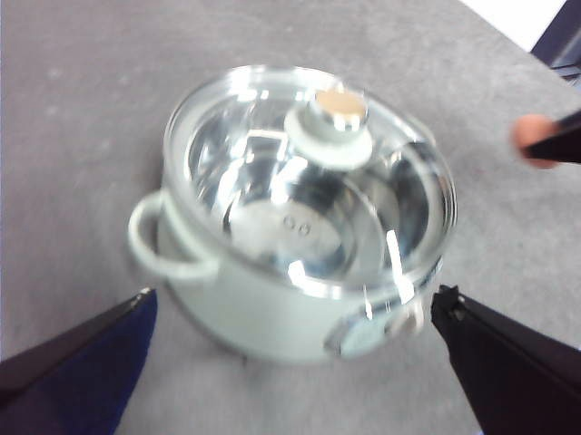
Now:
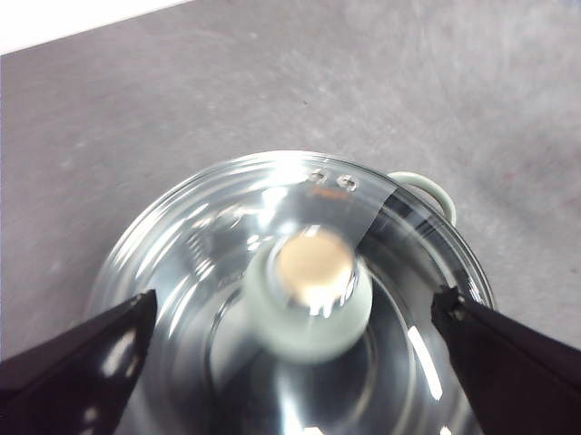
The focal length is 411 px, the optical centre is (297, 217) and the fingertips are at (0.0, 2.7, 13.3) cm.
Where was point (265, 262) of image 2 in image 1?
[306, 108]
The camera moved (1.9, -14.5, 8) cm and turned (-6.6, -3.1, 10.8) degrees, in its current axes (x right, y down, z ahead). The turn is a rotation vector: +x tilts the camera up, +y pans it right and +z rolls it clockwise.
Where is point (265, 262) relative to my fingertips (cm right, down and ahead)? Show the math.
Match in image 1: (306, 108)
Lens distortion: small
Corrected for the turn = (306, 108) rotated by (6.6, 3.1, -10.8) degrees = (303, 54)
Shift in y = 54 - 262 = -208 px
Pixels from centre = 54 - 217 = -163 px
Depth = (focal length * move down - pixels from centre * move ahead) / shift = (411 * (-14.5) - (-163) * 8) / (-208) = (-5959.5 - (-1304)) / (-208) = -4655.5 / (-208) = 22.4 cm
Right of the camera = (x - centre x) * depth / focal length = (265 - 297) * 22.4 / 411 = -1.7 cm
Down from the camera = (y - centre y) * depth / focal length = (262 - 217) * 22.4 / 411 = 2.5 cm
From the fingertips = (right, down, depth) - fingertips = (-1.7, 2.5, 22.4) - (0.0, 2.7, 13.3) = (-1.7, -0.2, 9.1) cm
Between the fingers? no
